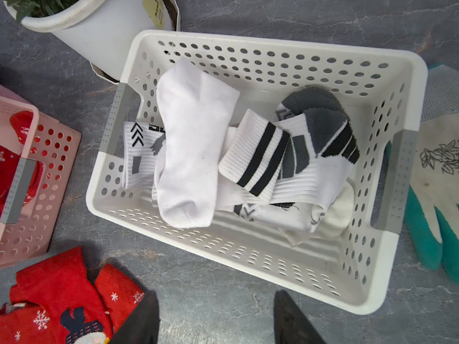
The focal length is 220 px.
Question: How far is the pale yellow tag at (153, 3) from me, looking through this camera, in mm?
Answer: 282 millimeters.

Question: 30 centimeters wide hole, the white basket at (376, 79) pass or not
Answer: Yes

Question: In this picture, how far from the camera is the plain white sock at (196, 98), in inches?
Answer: Around 9.7 inches.

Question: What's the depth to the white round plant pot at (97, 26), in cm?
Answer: It's about 24.1 centimeters away.

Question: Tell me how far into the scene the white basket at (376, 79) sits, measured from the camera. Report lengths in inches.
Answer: It's roughly 8.7 inches from the lens.

